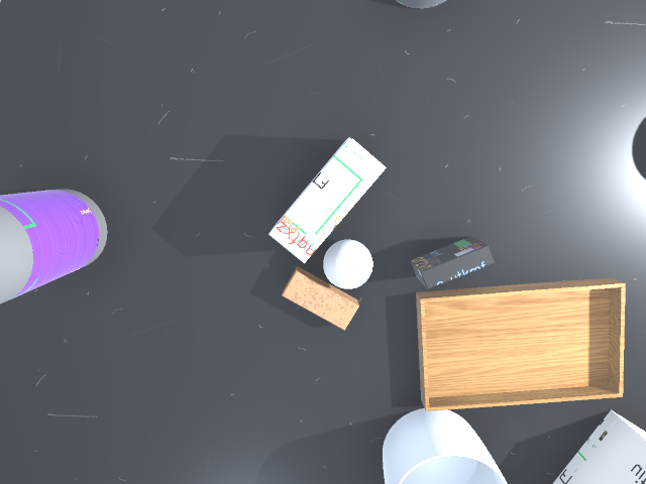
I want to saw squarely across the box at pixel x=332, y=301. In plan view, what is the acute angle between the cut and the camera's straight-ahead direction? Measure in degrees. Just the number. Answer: 30
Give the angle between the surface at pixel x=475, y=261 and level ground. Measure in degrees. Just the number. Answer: 0
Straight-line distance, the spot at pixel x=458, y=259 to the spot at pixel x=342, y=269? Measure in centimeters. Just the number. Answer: 8.8
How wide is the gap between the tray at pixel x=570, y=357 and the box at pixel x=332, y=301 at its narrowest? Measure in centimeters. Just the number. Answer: 5.0
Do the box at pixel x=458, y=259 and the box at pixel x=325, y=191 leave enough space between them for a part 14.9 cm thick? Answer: No.
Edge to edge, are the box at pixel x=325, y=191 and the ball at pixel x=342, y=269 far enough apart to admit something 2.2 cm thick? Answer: No.
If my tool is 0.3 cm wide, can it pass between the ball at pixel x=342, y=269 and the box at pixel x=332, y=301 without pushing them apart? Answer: Yes.
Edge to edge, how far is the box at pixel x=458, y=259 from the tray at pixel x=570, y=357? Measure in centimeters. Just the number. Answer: 1.4
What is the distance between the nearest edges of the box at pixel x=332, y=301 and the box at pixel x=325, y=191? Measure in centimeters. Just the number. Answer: 1.7
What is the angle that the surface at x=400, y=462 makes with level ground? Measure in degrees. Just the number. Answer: 90
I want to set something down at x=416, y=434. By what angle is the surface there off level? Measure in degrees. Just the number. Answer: 88
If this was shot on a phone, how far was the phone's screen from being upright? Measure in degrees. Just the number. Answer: 81
